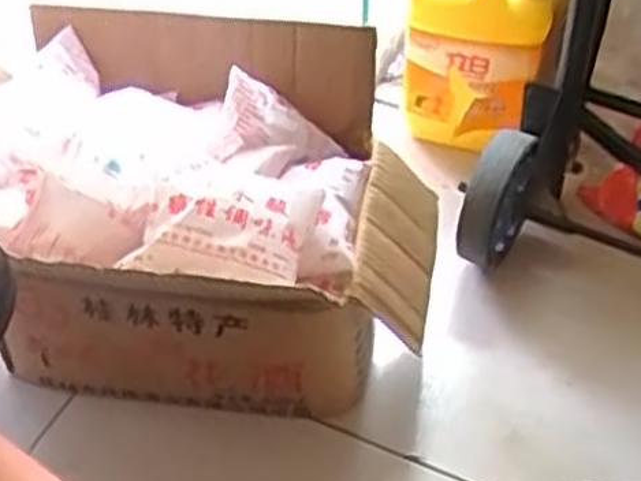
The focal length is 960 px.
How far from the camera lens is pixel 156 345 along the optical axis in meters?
0.779

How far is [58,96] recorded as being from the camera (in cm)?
85.5

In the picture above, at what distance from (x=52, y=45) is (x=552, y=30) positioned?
0.512 meters

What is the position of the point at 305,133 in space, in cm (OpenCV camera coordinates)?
(-1.3, -9.2, 82.6)

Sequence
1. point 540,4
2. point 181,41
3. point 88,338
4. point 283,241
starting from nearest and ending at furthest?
point 283,241 < point 88,338 < point 181,41 < point 540,4

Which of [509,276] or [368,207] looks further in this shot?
[509,276]

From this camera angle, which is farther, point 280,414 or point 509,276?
point 509,276

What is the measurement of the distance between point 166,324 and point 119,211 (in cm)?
10.4

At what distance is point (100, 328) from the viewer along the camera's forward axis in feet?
2.571

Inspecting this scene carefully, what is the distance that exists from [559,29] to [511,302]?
0.289 metres

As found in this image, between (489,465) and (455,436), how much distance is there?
0.040 meters

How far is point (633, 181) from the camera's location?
39.47 inches

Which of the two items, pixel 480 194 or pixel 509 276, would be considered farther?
pixel 509 276

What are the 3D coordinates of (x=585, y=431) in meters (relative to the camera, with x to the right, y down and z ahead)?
(0.236, 0.169, 0.844)

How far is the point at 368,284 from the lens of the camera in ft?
2.477

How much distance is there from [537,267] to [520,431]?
19.4 centimetres

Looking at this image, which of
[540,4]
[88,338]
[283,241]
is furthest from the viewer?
[540,4]

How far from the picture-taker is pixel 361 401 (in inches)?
33.76

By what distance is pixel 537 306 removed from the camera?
1.007m

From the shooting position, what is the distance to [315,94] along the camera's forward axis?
0.875 m

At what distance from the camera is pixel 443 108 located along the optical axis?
105.7 cm

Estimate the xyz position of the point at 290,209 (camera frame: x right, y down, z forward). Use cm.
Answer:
(-2.3, -2.3, 72.2)

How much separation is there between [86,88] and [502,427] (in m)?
0.481
